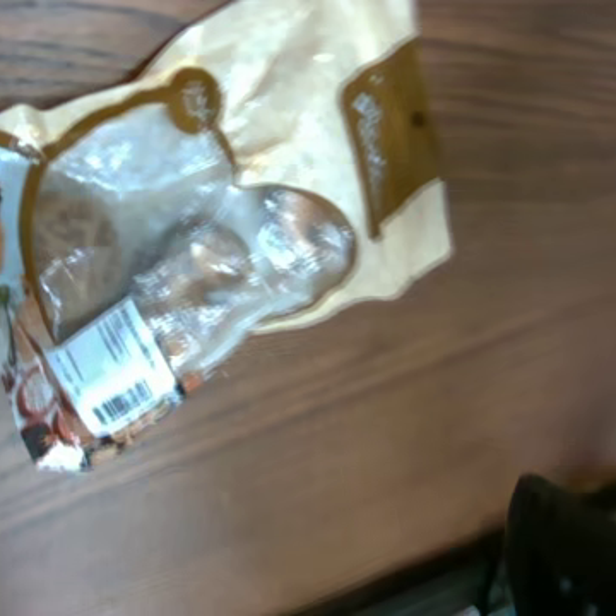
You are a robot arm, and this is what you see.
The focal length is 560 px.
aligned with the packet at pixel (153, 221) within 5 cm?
yes
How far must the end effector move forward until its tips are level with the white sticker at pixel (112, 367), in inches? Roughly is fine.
4 in
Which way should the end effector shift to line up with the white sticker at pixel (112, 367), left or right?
left
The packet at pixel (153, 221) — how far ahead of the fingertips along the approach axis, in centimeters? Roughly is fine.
13 cm
